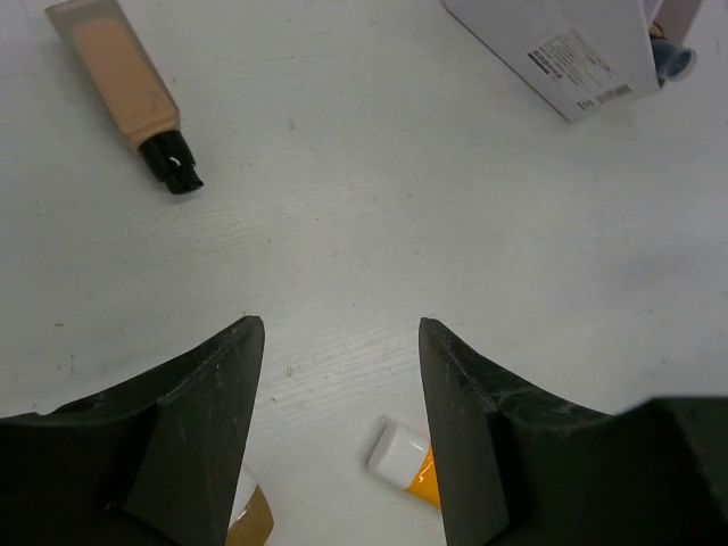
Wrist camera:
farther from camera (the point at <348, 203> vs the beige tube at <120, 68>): The point at <348, 203>.
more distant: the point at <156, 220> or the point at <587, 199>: The point at <587, 199>.
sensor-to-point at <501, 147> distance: 32.6 centimeters.
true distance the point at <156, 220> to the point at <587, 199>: 31.7 centimeters.
